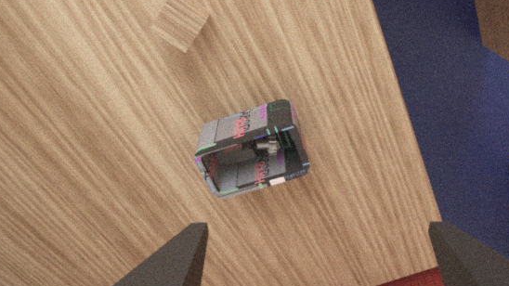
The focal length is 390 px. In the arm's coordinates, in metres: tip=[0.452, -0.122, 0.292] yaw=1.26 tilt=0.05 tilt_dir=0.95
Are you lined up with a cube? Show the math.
Cube: at (180, 19)
Where the gripper would land: (279, 5)
Error right in the picture ≈ -0.092 m
Error up in the picture ≈ -0.002 m
Picture right, in the arm's axes = (cos(yaw), sin(yaw)) = (cos(1.26), sin(1.26)) = (0.306, 0.952)
Picture up, in the arm's axes = (-sin(yaw), cos(yaw)) = (-0.952, 0.306)
Move = error right × picture right + error up × picture up = -0.092 × (0.306, 0.952) + (-0.002) × (-0.952, 0.306) = (-0.026, -0.088) m
Goal = tip + move = (0.452, -0.122) + (-0.026, -0.088) = (0.426, -0.210) m
Length of the move = √((-0.026)² + (-0.088)²) = 0.092 m
Lined up (within 0.02 m)? 0.092 ≥ 0.02, so no
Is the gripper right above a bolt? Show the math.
Bolt: at (262, 145)
Where the gripper would land: (279, 5)
Error right in the picture ≈ -0.024 m
Error up in the picture ≈ -0.147 m
Picture right, in the arm's axes = (cos(yaw), sin(yaw)) = (cos(1.26), sin(1.26)) = (0.306, 0.952)
Picture up, in the arm's axes = (-sin(yaw), cos(yaw)) = (-0.952, 0.306)
Move = error right × picture right + error up × picture up = -0.024 × (0.306, 0.952) + (-0.147) × (-0.952, 0.306) = (0.133, -0.068) m
Goal = tip + move = (0.452, -0.122) + (0.133, -0.068) = (0.585, -0.190) m
Length of the move = √(0.133² + (-0.068)²) = 0.149 m
Lined up (within 0.02 m)? 0.149 ≥ 0.02, so no
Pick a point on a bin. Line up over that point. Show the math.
Bin: at (252, 165)
Where the gripper would land: (279, 5)
Error right in the picture ≈ -0.038 m
Error up in the picture ≈ -0.177 m
Picture right, in the arm's axes = (cos(yaw), sin(yaw)) = (cos(1.26), sin(1.26)) = (0.306, 0.952)
Picture up, in the arm's axes = (-sin(yaw), cos(yaw)) = (-0.952, 0.306)
Move = error right × picture right + error up × picture up = -0.038 × (0.306, 0.952) + (-0.177) × (-0.952, 0.306) = (0.157, -0.090) m
Goal = tip + move = (0.452, -0.122) + (0.157, -0.090) = (0.609, -0.212) m
Length of the move = √(0.157² + (-0.090)²) = 0.181 m
Lined up to begin with (within 0.02 m)? 0.181 ≥ 0.02, so no
